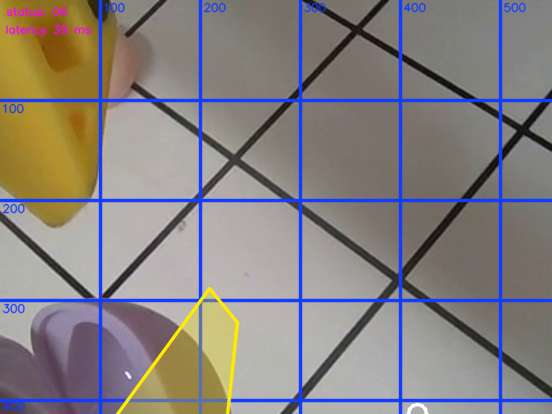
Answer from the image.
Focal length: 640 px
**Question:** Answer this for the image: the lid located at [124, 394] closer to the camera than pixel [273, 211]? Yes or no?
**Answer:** Yes.

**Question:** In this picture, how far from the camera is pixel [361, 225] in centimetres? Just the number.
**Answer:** 31.0

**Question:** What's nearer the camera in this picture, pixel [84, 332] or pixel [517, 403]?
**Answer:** pixel [84, 332]

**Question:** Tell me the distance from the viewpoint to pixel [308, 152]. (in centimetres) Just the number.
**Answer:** 32.6

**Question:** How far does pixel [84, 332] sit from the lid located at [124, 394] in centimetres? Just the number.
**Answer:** 1.0

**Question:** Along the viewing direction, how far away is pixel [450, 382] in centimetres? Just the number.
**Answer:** 27.9

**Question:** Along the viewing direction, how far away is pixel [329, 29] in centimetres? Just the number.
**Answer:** 35.7

